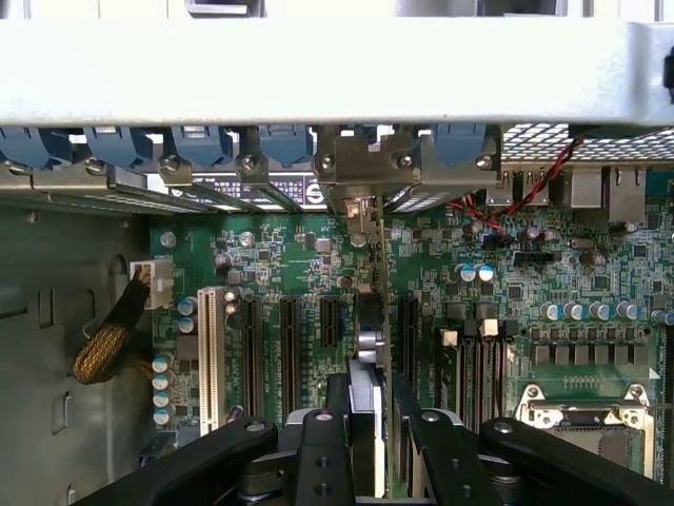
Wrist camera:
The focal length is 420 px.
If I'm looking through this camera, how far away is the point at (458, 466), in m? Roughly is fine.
0.08 m
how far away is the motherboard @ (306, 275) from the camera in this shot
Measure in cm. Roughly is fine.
22 cm
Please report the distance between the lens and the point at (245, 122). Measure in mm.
67 mm
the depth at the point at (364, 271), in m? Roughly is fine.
0.22 m
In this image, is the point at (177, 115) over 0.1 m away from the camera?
no
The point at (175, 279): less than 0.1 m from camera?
no
